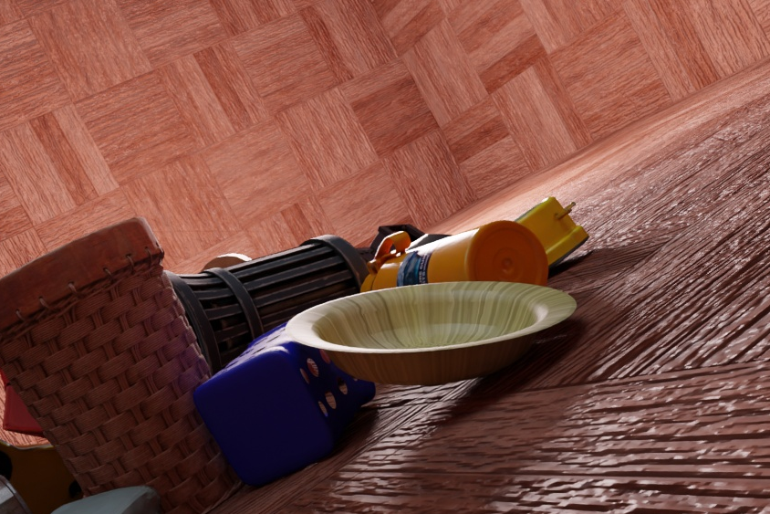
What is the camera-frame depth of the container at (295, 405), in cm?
60.5
